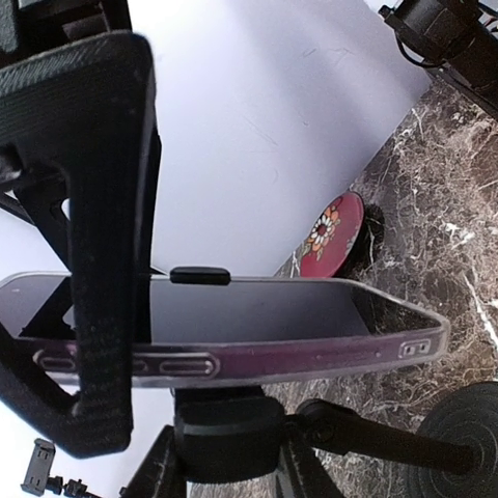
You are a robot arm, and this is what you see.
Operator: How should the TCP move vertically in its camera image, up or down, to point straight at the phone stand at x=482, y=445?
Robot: down
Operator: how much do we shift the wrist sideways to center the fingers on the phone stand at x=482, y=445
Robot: right: 16.0 cm
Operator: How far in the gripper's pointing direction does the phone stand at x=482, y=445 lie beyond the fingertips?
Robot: about 3.2 cm
